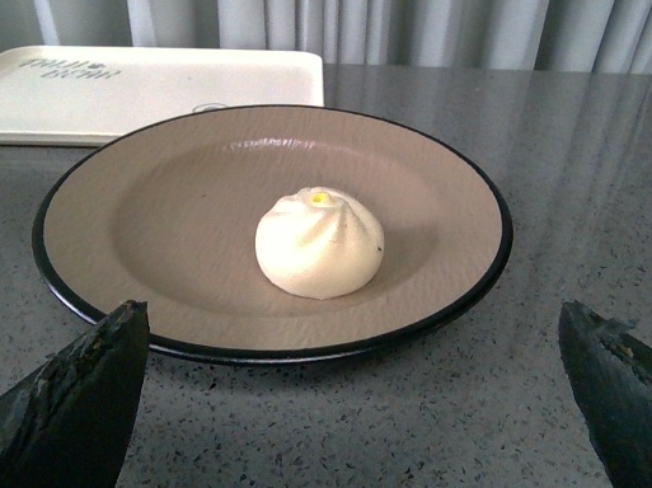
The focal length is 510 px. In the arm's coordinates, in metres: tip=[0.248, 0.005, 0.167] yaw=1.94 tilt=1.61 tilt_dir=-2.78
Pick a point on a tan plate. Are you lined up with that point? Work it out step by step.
Tan plate: pixel (150, 210)
Going straight down, the gripper lands: below the image
Error right in the image ≈ -0.089 m
Error up in the image ≈ 0.158 m
Image right, in the arm's axes = (cos(yaw), sin(yaw)) = (cos(1.94), sin(1.94)) = (-0.361, 0.933)
Image up, in the arm's axes = (-sin(yaw), cos(yaw)) = (-0.933, -0.361)
Move = error right · image right + error up · image up = -0.089 · (-0.361, 0.933) + 0.158 · (-0.933, -0.361) = (-0.115, -0.140) m
New position = tip + move = (0.248, 0.005) + (-0.115, -0.140) = (0.133, -0.135) m
Length of the move = √((-0.115)² + (-0.140)²) = 0.181 m
Lined up (within 0.02 m)? 0.181 ≥ 0.02, so no
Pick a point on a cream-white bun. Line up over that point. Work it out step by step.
Cream-white bun: pixel (320, 244)
Going straight down, the gripper lands: below the image
Error right in the image ≈ 0.000 m
Error up in the image ≈ 0.097 m
Image right, in the arm's axes = (cos(yaw), sin(yaw)) = (cos(1.94), sin(1.94)) = (-0.361, 0.933)
Image up, in the arm's axes = (-sin(yaw), cos(yaw)) = (-0.933, -0.361)
Move = error right · image right + error up · image up = 0.000 · (-0.361, 0.933) + 0.097 · (-0.933, -0.361) = (-0.091, -0.035) m
New position = tip + move = (0.248, 0.005) + (-0.091, -0.035) = (0.157, -0.030) m
Length of the move = √((-0.091)² + (-0.035)²) = 0.097 m
Lined up already (within 0.02 m)? 0.097 ≥ 0.02, so no
